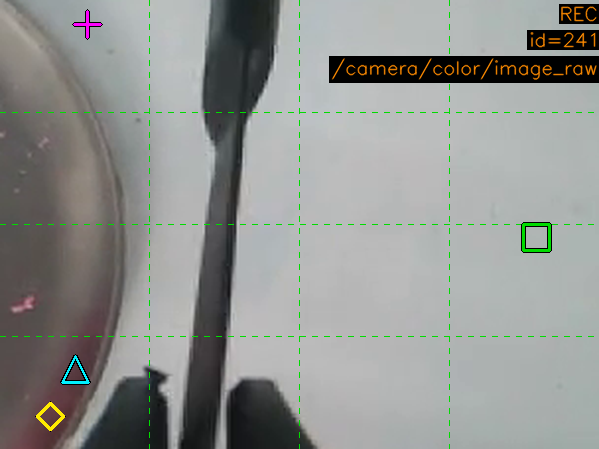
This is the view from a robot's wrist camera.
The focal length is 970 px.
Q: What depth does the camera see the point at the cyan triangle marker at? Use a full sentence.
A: The distance between the lens and the point at the cyan triangle marker is 13.2 in.
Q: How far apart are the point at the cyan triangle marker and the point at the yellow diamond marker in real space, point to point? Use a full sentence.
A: A string stretched from the point at the cyan triangle marker to the point at the yellow diamond marker would measure 9.5 in.
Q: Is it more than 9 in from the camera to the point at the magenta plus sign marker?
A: Yes.
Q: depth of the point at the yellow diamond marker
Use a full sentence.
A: The camera sees the point at the yellow diamond marker at a depth of 4.0 in.
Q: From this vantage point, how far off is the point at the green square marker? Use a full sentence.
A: Looking through the camera, the point at the green square marker is about 14.9 in away.
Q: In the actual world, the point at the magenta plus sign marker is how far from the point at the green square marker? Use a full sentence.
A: The actual distance between the point at the magenta plus sign marker and the point at the green square marker is close to 7.6 in.
